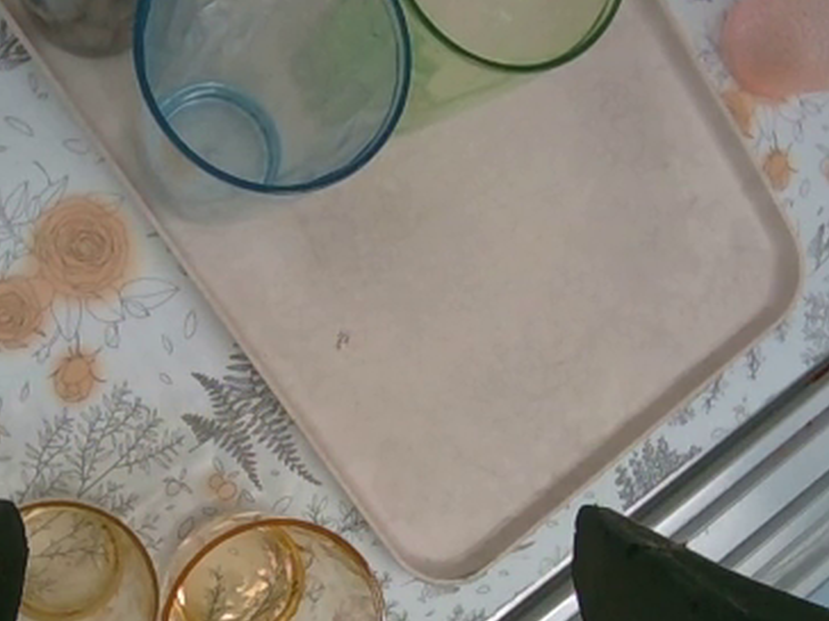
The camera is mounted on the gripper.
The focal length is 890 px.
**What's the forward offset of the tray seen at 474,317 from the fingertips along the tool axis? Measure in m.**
0.228 m

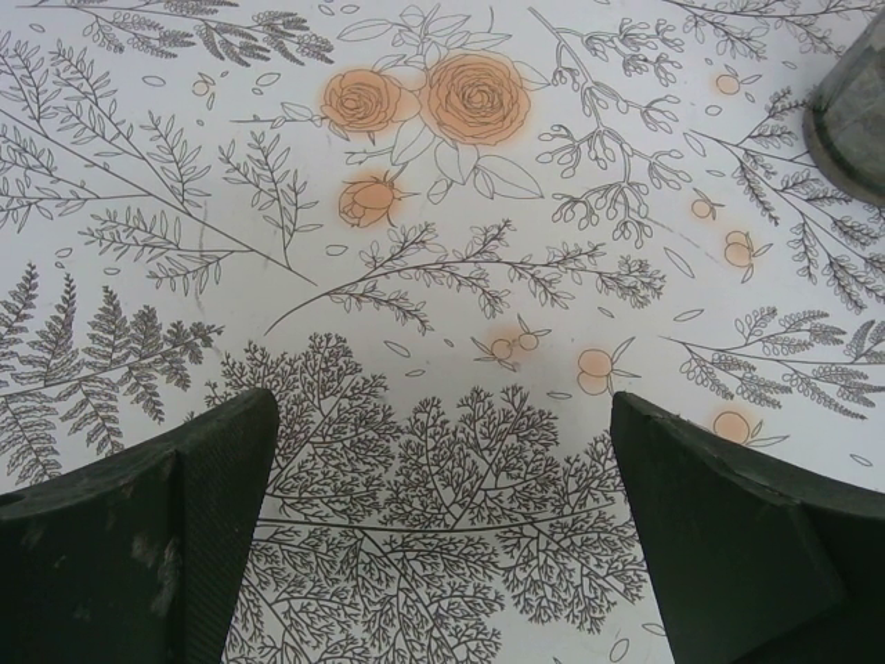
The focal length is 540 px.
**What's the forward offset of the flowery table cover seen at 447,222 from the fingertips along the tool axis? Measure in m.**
0.065 m

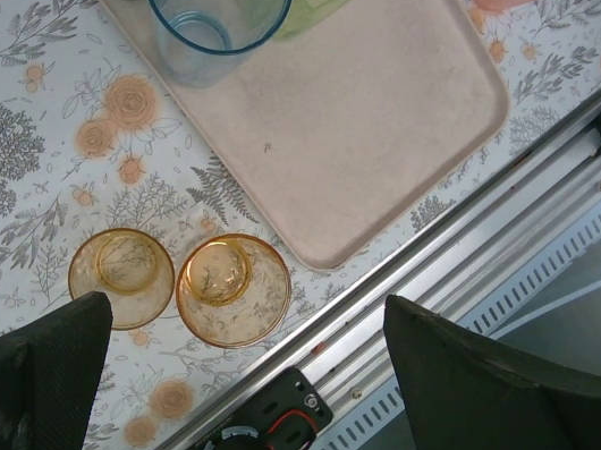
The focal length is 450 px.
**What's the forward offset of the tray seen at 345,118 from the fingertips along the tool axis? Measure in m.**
0.274 m

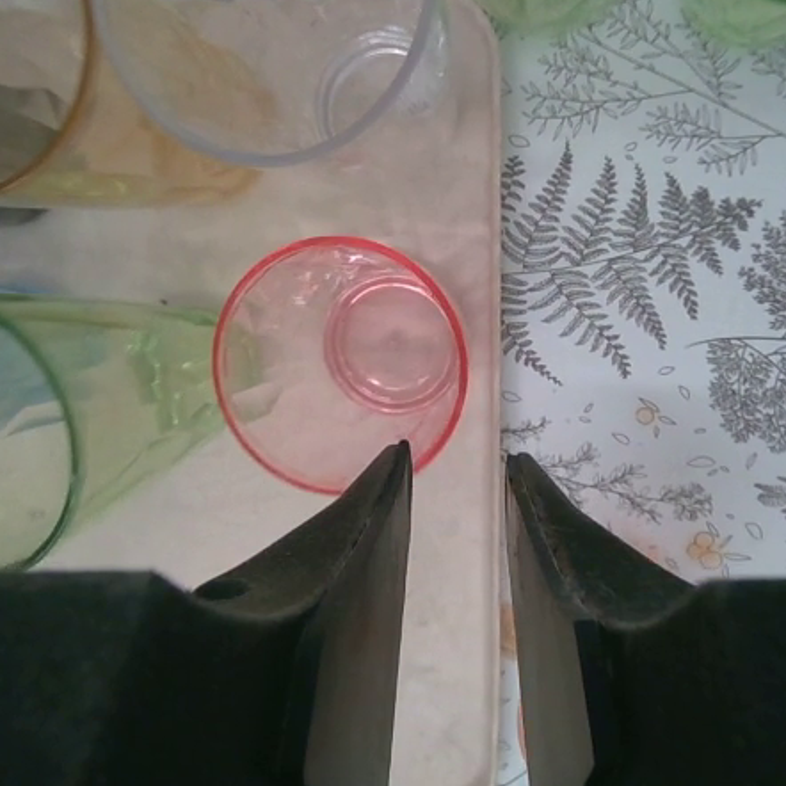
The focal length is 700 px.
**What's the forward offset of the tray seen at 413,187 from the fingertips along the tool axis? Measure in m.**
0.174 m

